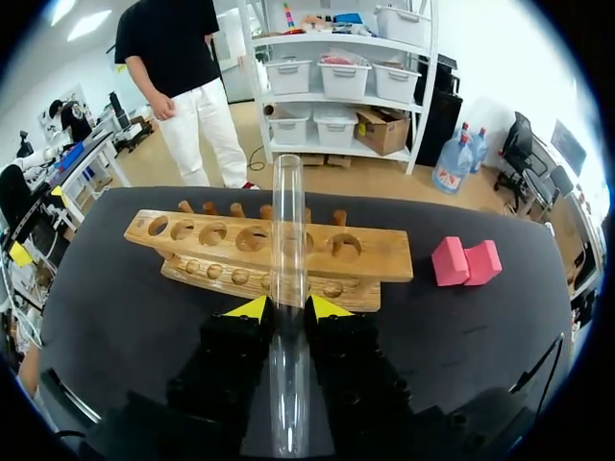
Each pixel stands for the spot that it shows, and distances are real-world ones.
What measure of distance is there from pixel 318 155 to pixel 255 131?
0.94m

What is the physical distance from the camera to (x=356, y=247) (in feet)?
0.41

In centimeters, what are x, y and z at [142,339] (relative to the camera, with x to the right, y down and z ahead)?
(-17.6, 13.3, 15.5)

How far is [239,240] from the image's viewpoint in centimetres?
13.4

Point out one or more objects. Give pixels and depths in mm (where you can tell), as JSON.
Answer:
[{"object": "wooden rack", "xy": [375, 257], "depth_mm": 114}, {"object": "clear test tube", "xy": [288, 210]}]

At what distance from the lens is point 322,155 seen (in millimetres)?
1546

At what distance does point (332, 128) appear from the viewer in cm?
126.7

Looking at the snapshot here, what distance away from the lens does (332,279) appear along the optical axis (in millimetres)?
179

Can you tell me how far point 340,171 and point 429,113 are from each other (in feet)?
2.84

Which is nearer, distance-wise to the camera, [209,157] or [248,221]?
[248,221]

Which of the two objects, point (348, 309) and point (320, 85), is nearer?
point (348, 309)

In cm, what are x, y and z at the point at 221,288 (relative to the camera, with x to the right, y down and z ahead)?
(-7.3, 6.3, 18.4)

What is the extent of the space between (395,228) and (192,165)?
1.07 meters

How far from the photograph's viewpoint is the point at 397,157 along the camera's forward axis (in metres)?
1.34

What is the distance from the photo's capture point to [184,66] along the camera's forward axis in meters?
0.58

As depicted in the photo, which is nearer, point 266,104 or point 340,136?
point 266,104

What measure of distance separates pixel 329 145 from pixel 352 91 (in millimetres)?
491

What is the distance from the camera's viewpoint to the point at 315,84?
1143 millimetres
